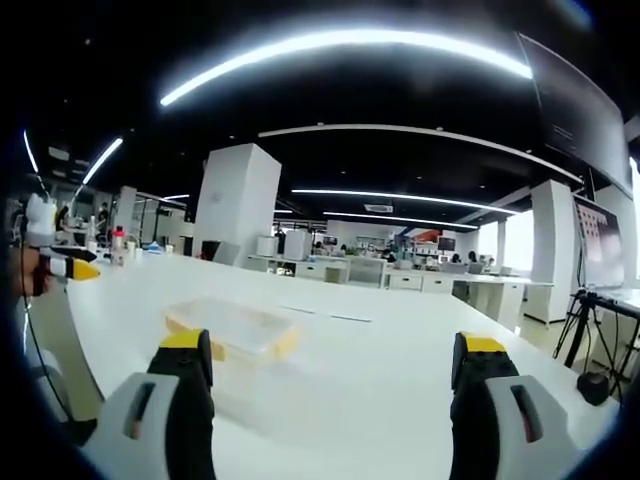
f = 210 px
Q1. Give me the depth of the yellow latch at (285, 343). [m]
A1. 0.23m

Q2. What distance separates the box at (233, 331) from the camera? [m]
A2. 0.23m

Q3. From where this photo was taken, how far away is the spot at pixel (431, 152)? [m]
A3. 3.08m

Q4. Camera-to-spot at pixel (280, 198) range? [m]
A4. 5.62m

Q5. How far is the box at (233, 331) from the yellow latch at (285, 343)? [m]
A5. 0.07m

Q6. The spot at pixel (423, 216) — depth? [m]
A6. 5.54m

